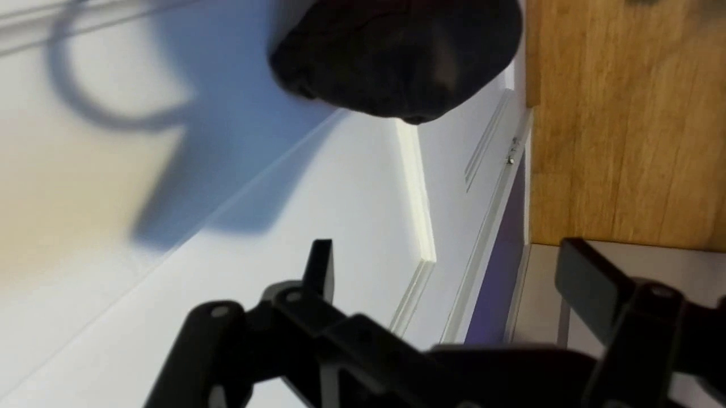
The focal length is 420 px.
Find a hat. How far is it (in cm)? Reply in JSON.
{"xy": [397, 57], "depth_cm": 23.3}
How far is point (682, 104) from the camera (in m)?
1.171
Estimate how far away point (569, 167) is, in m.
1.403
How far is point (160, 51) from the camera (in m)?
0.190
